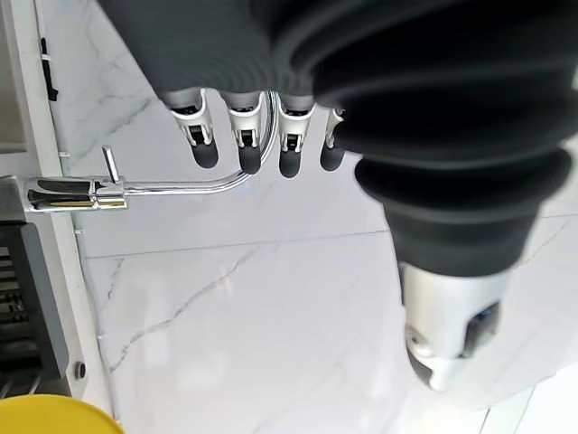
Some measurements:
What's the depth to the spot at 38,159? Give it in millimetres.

338

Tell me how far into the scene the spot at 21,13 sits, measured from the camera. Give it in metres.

0.316

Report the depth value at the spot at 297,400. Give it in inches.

29.5

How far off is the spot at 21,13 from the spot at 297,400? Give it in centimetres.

89.4

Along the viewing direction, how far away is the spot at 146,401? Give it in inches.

23.3

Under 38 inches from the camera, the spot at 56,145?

Yes.

